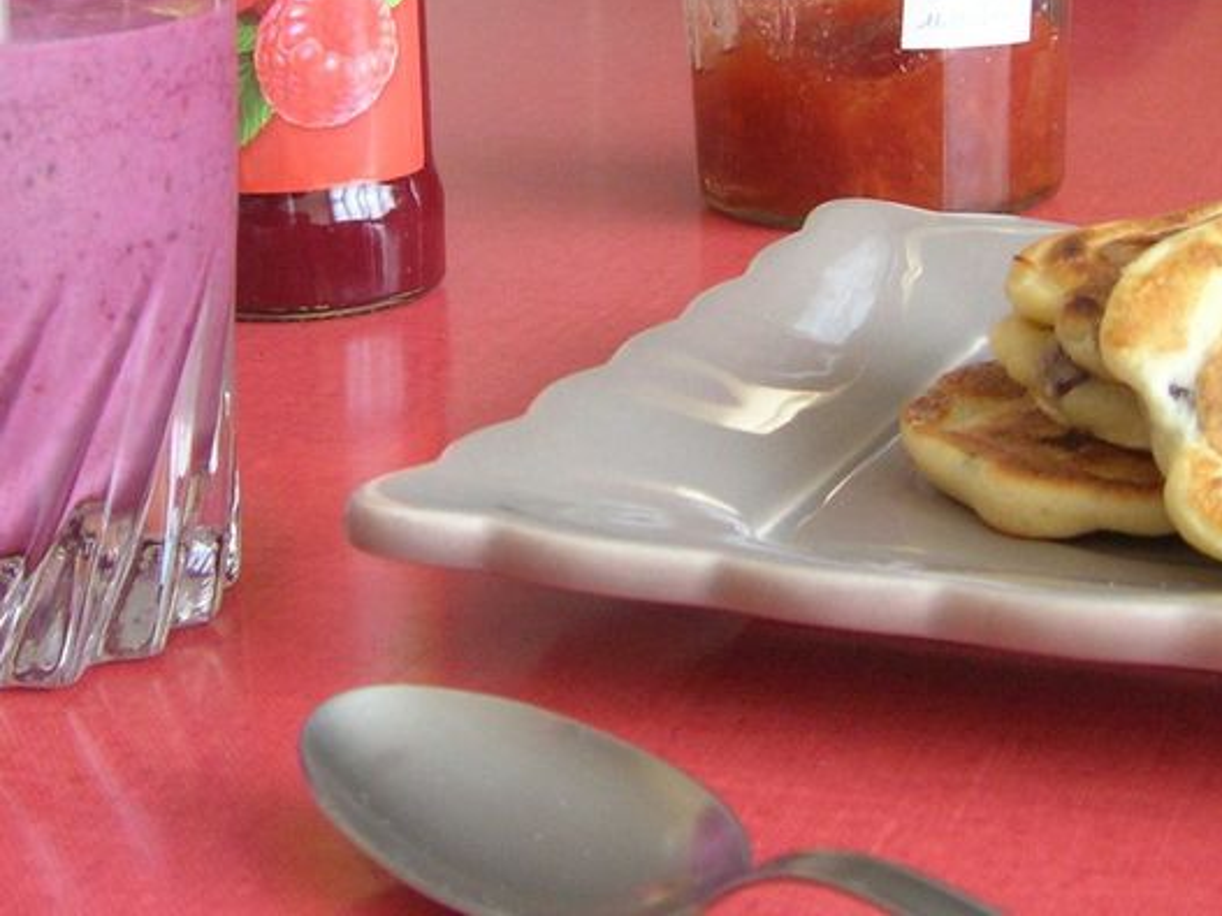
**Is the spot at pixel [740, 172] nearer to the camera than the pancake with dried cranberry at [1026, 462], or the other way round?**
pancake with dried cranberry at [1026, 462]

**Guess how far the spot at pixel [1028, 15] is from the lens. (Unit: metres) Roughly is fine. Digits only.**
1.03

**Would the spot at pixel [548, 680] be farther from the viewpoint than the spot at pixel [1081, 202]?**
no

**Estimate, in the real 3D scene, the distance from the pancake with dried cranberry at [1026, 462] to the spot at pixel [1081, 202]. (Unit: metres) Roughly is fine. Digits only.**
0.32

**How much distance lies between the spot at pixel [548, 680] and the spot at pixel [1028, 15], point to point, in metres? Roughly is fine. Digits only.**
0.34

